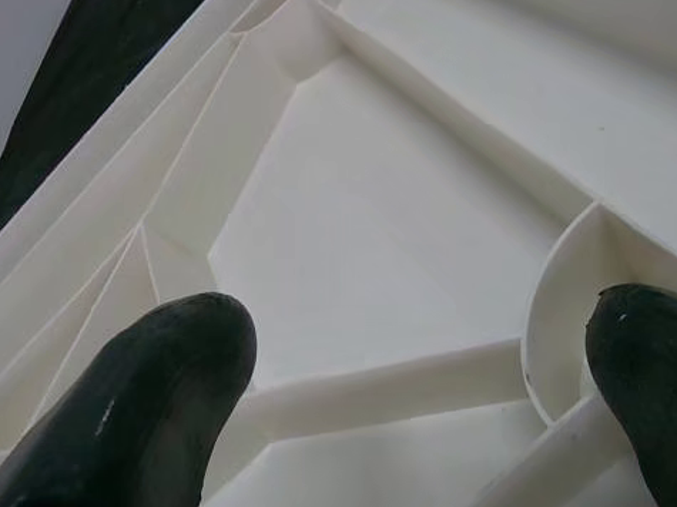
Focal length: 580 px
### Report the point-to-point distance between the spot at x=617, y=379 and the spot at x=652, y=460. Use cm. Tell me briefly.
1.3 centimeters or so.

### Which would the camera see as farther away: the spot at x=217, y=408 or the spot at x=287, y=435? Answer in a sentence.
That would be the spot at x=287, y=435.

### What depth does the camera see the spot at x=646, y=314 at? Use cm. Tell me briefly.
8.1 centimeters from the camera.

